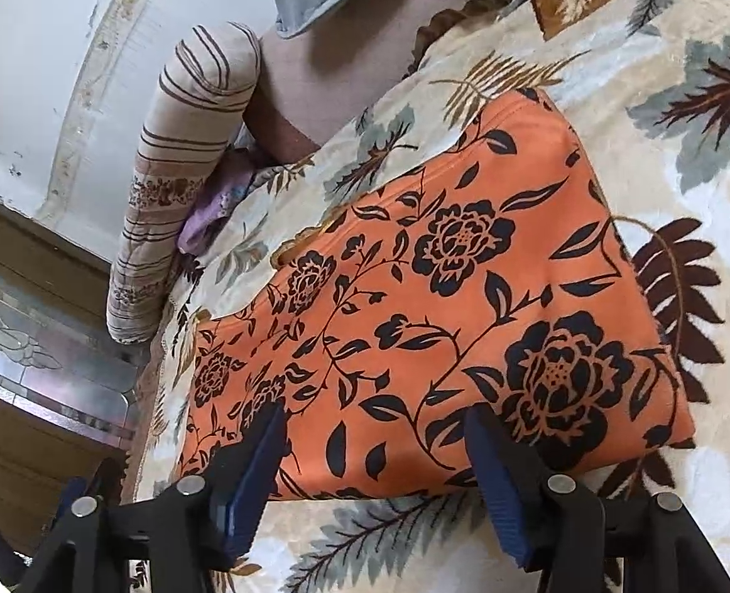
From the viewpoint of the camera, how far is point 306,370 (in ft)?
0.96

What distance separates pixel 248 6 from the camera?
0.63m

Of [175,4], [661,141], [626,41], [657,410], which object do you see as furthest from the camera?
[175,4]

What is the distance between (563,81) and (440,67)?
0.20m

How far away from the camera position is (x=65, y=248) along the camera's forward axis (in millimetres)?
1032

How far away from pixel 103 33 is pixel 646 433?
114.7 cm

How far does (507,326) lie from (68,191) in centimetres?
140.1

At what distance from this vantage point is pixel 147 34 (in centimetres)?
64.8

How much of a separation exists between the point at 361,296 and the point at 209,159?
0.42 m

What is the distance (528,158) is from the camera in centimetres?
23.0

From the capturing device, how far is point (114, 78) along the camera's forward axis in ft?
2.37

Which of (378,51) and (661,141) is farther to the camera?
(378,51)

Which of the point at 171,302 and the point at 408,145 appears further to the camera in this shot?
the point at 171,302

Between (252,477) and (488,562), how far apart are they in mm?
141

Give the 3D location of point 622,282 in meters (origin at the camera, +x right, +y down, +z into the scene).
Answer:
(0.117, -0.007, 0.147)

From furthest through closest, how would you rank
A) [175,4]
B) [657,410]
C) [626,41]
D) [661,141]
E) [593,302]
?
1. [175,4]
2. [626,41]
3. [661,141]
4. [593,302]
5. [657,410]

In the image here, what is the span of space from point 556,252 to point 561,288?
2.3 centimetres

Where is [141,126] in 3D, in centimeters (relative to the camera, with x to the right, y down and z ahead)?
(-61.1, -46.6, 85.0)

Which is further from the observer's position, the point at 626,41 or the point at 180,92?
the point at 180,92

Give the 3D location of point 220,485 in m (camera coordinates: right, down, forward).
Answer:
(-0.033, 0.043, 0.076)

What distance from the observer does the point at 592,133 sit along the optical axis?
0.723 ft

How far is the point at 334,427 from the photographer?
0.23 meters

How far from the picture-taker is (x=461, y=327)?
212 mm
